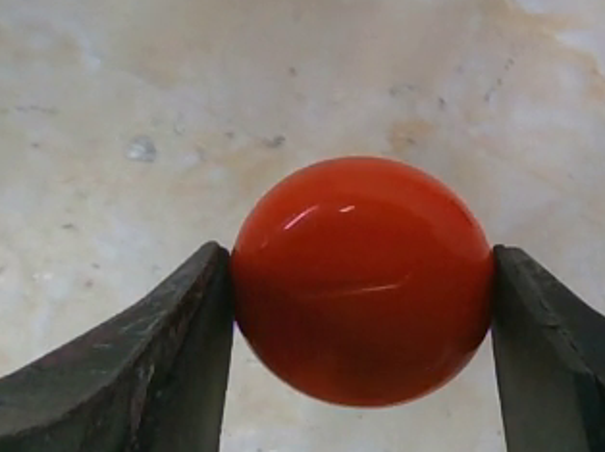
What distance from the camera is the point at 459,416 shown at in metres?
0.23

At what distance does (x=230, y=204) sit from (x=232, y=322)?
0.334 feet

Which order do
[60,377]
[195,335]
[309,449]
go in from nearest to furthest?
[60,377], [195,335], [309,449]

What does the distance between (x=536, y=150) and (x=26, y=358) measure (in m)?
0.17

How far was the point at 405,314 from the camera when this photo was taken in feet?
0.42

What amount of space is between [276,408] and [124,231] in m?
0.07

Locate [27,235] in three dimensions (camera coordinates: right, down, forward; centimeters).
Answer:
(-8.7, 0.2, 25.5)

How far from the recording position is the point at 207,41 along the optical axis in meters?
0.24

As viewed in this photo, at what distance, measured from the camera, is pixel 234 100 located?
0.790ft

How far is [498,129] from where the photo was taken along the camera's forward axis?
225mm

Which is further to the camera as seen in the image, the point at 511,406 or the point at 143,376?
the point at 511,406

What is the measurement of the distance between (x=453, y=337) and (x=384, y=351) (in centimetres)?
1.2

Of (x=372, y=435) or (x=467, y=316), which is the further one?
(x=372, y=435)

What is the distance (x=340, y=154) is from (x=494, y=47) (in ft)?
0.19

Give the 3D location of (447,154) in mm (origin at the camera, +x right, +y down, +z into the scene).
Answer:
(45, -22, 228)

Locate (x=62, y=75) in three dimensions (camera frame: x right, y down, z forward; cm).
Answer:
(-7.7, -4.9, 25.2)

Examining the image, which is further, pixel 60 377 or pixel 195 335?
pixel 195 335

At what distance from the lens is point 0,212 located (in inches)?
10.12

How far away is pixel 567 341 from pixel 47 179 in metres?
0.20

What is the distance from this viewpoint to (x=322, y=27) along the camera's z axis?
235mm

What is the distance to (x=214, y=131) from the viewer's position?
24.2 cm

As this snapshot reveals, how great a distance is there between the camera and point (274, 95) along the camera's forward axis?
0.24 meters

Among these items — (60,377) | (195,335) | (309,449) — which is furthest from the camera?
(309,449)
